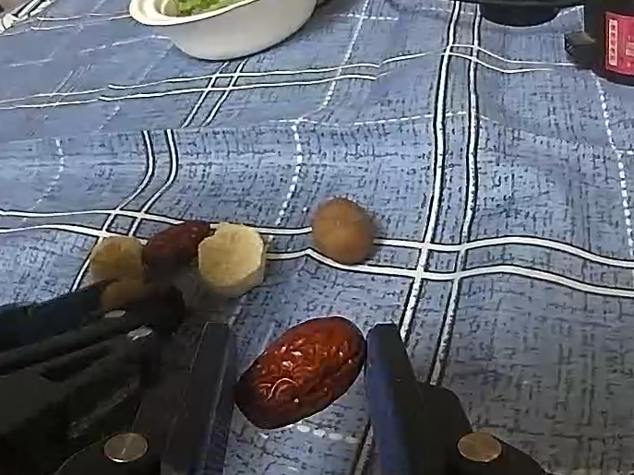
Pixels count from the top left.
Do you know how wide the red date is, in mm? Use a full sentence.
A gripper closing on the red date needs an opening of about 18 millimeters.

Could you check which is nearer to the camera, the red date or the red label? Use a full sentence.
Weighing the red date against the red label for camera distance, the nearer is the red date.

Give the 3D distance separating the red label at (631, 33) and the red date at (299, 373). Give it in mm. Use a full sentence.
The distance of the red label from the red date is about 253 millimeters.

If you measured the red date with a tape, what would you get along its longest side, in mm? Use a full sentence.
The maximum extent of the red date is roughly 31 millimeters.

